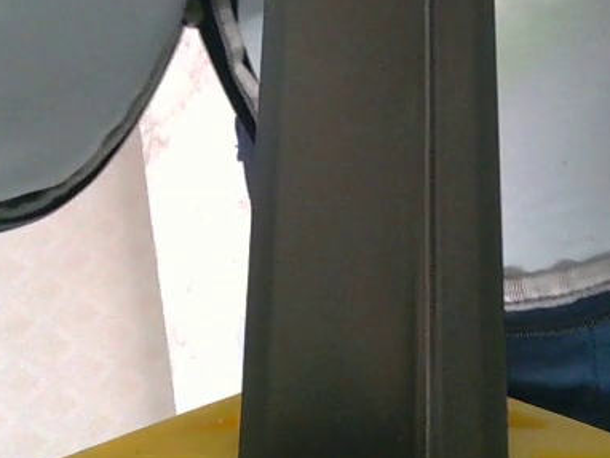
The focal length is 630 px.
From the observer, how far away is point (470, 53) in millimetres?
66

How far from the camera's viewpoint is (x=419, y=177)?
2.51 inches

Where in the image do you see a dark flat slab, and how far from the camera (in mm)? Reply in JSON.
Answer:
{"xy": [366, 110], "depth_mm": 66}

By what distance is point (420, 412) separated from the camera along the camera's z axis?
60mm

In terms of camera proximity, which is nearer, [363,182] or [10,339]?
[363,182]

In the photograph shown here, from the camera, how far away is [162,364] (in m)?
0.828

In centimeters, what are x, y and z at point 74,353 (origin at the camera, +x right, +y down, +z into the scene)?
(-27.1, 14.6, 78.7)

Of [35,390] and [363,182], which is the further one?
[35,390]

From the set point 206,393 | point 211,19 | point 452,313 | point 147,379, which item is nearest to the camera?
point 452,313

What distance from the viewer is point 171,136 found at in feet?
2.163

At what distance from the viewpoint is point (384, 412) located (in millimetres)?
61

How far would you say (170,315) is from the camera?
2.473ft

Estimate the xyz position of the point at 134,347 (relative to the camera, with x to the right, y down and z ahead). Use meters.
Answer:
(-0.208, 0.145, 0.817)

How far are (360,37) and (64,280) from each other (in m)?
0.784

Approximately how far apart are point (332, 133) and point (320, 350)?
0.074 feet

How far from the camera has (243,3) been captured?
24.7cm

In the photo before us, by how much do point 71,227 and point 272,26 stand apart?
0.781 m
